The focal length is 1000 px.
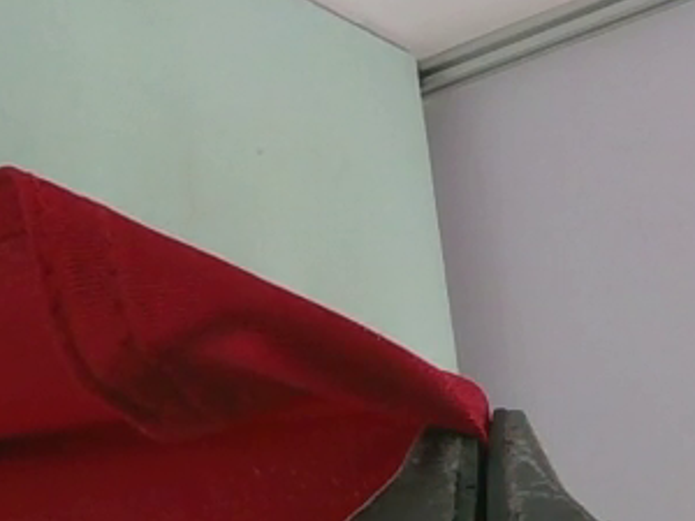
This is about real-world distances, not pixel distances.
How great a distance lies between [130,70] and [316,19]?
240mm

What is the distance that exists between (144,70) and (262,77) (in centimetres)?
12.7

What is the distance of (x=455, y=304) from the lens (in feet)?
3.306

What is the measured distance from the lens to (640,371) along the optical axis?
0.879 m

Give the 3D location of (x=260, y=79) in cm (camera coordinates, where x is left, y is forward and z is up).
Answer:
(6.5, 82.2, 14.3)

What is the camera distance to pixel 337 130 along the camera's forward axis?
2.916ft

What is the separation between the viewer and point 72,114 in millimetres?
665

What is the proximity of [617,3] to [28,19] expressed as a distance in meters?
0.527

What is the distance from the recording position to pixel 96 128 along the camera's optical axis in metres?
0.678

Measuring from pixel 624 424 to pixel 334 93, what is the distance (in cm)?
39.6

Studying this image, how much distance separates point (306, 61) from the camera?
2.879 feet

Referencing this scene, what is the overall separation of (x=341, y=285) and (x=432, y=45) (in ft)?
1.001

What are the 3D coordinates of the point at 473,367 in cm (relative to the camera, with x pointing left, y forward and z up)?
(-12.8, 98.6, -10.7)

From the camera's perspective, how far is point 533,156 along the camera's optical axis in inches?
38.39

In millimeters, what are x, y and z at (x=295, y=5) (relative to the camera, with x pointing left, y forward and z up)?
(41, 886, 219)

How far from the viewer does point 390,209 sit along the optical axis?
925 millimetres

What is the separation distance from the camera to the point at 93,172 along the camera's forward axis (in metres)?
0.666
